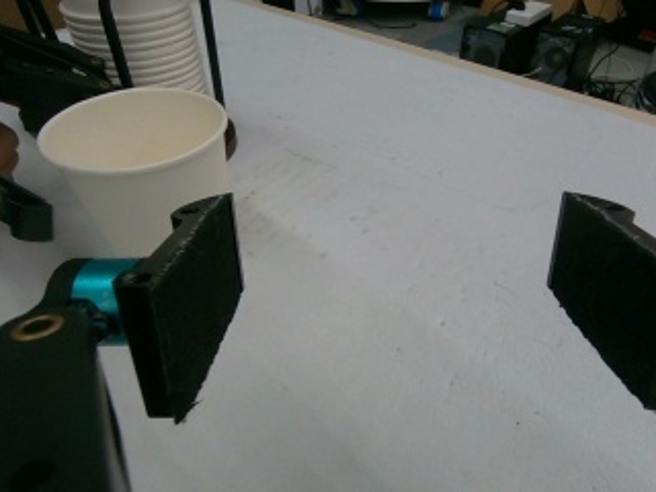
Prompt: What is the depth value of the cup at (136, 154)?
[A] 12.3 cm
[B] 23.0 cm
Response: B

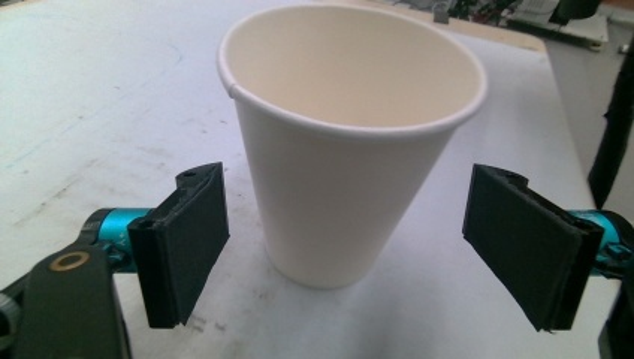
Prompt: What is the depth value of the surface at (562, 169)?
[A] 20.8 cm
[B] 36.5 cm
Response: A

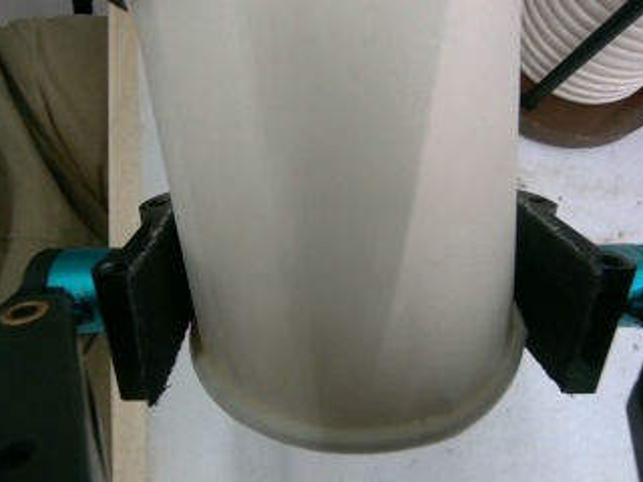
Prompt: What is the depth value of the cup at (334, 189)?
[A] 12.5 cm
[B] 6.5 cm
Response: B

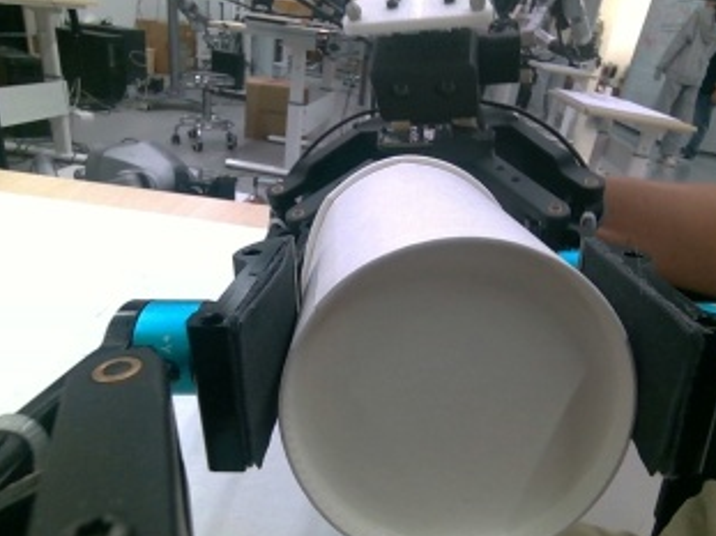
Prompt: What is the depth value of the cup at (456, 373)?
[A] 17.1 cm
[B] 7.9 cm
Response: B

